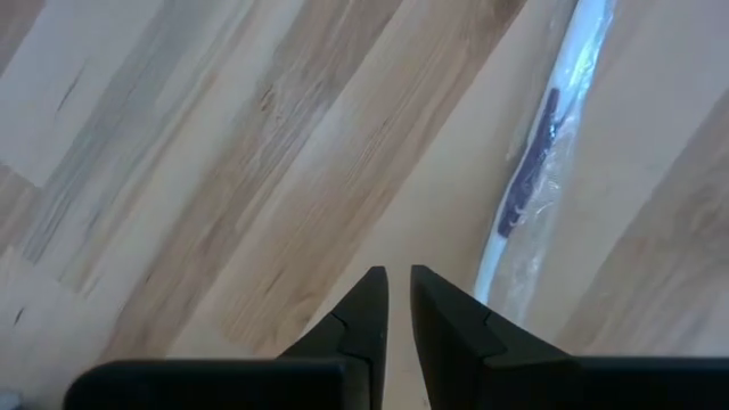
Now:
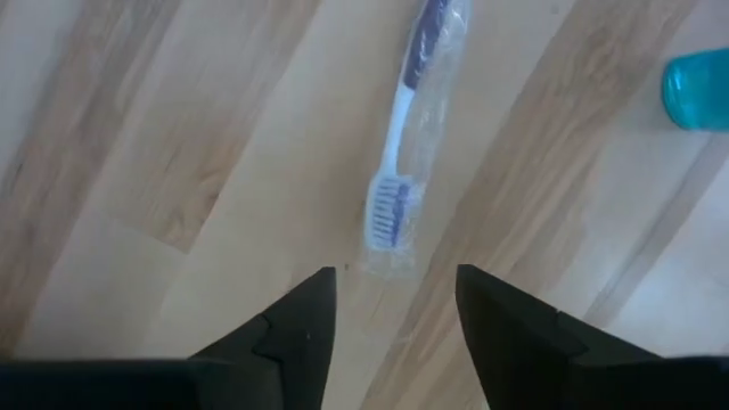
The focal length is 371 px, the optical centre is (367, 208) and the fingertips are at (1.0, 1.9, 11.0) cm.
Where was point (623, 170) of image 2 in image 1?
out of view
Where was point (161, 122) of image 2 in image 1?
[271, 245]
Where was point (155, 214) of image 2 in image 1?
[251, 330]
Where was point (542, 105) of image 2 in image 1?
[642, 259]
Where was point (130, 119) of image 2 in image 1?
[246, 239]
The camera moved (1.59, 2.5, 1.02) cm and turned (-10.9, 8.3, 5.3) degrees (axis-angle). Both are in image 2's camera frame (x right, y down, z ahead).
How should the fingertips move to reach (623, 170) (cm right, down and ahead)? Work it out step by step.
Same point in image 1: out of view, so can't triangulate
Depth: about 16.8 cm
Right of the camera: about 11.8 cm
Down from the camera: about -1.8 cm
Offset = (right, down, depth) - fingertips = (11.8, -1.8, 16.8) - (1.0, 1.9, 11.0) = (10.8, -3.7, 5.8) cm
If I closed now, would that point be between the fingertips? no
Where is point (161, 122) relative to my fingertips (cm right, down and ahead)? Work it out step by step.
Same point in image 1: (271, 245)
Lens distortion: small
With the camera's turn undone = (271, 245) rotated by (10.9, -8.3, -5.3) degrees = (212, 186)
Parallax in y = 186 - 122 = 64 px
Pixels from centre = 186 - 208 = -22 px
Depth = (focal length * move down - pixels from centre * move ahead) / parallax = (371 * 2.5 - (-22) * 1.02) / 64 = (927.5 - (-22.44)) / 64 = 949.94 / 64 = 14.8 cm
Right of the camera = (x - centre x) * depth / focal length = (161 - 367) * 14.8 / 371 = -8.2 cm
Down from the camera = (y - centre y) * depth / focal length = (122 - 208) * 14.8 / 371 = -3.4 cm
Offset = (right, down, depth) - fingertips = (-8.2, -3.4, 14.8) - (1.0, 1.9, 11.0) = (-9.2, -5.3, 3.8) cm
If I closed now, would that point be between the fingertips? no
